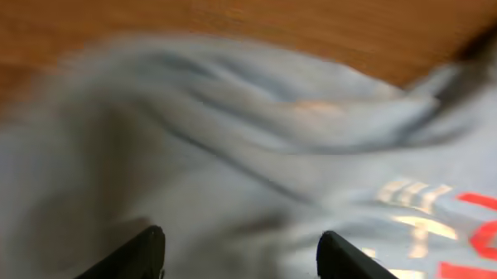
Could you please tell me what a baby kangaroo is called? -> A baby kangaroo is called a joey.
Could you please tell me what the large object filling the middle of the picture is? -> It is a crumpled, pale grey-blue piece of fabric with a red and yellow print on its right side.
Need to align with the blue cloth at (x=251, y=161): what's my horizontal and vertical correction? -> right: 4 millimetres, up: 12 millimetres
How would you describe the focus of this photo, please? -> Blurry and out of focus
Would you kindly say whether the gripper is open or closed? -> The gripper is open, with a gap between its two black fingertips.
Along the approach direction, how far is the blue cloth at (x=251, y=161) past the fingertips? -> 35 millimetres
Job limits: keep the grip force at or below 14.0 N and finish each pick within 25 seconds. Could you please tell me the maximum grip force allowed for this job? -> The maximum grip force allowed is 14.0 N.
